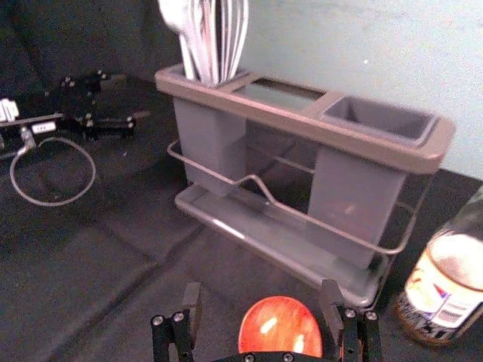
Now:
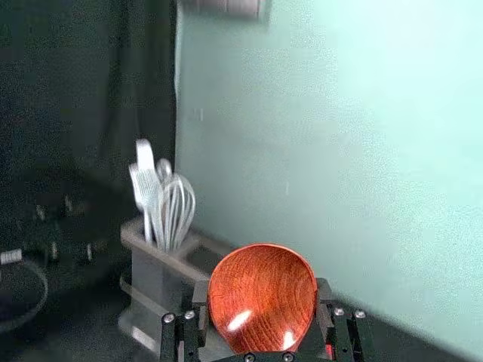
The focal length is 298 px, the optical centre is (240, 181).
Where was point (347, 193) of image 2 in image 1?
[456, 50]
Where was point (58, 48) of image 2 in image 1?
out of view
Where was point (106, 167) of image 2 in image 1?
[153, 68]
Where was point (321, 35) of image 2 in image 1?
out of view
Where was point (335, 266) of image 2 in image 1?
hidden
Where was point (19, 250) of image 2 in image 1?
[52, 122]
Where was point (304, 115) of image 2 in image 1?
out of view
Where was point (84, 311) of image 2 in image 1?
[139, 193]
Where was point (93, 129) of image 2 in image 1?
[130, 21]
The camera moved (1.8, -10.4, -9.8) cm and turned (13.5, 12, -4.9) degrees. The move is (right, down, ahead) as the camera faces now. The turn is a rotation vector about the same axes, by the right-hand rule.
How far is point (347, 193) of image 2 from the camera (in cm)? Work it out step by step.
Same point in image 1: (456, 50)
Lens distortion: small
Without the rotation = (456, 50) rotated by (-13.5, -12, 4.9) degrees = (369, 150)
Parallax in y = 150 - 193 = -43 px
Pixels from centre = 150 - 181 = -31 px
Depth = (focal length × move down - pixels from centre × move ahead) / parallax = (298 × (-10.4) - (-31) × (-9.8)) / (-43) = (-3099.2 - 303.8) / (-43) = -3403 / (-43) = 79.1 cm
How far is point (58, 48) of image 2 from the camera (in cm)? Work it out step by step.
Same point in image 1: out of view, so can't triangulate
Depth ≈ 70.1 cm
